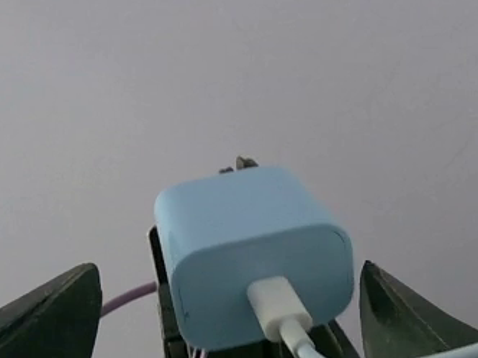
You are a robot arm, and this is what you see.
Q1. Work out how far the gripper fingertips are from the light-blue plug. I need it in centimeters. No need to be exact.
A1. 3 cm

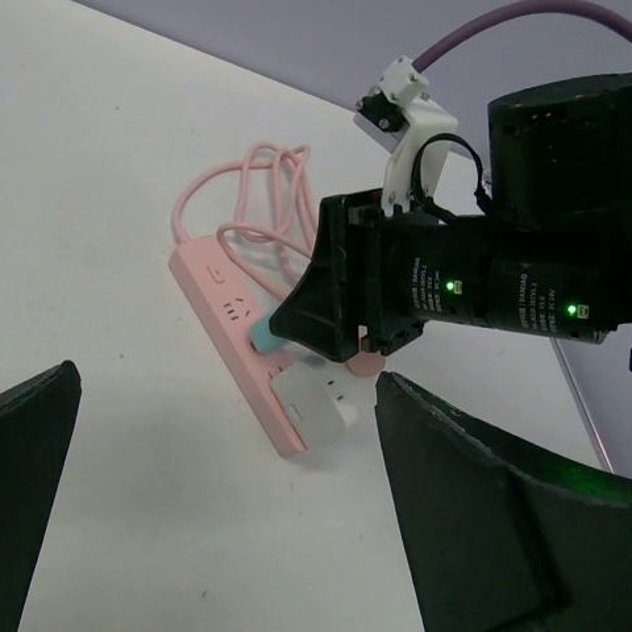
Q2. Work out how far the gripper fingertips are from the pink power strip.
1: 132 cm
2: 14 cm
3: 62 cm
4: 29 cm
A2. 4

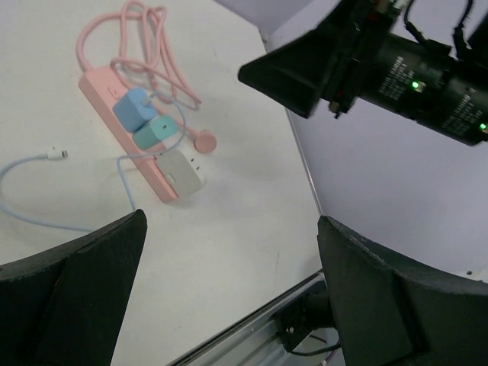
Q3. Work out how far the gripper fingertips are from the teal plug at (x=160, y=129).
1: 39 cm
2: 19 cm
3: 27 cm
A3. 3

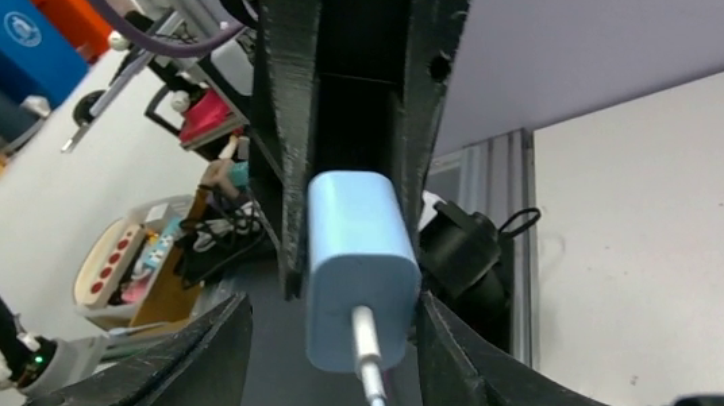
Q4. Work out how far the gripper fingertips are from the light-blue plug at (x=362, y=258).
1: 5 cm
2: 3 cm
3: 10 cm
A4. 2

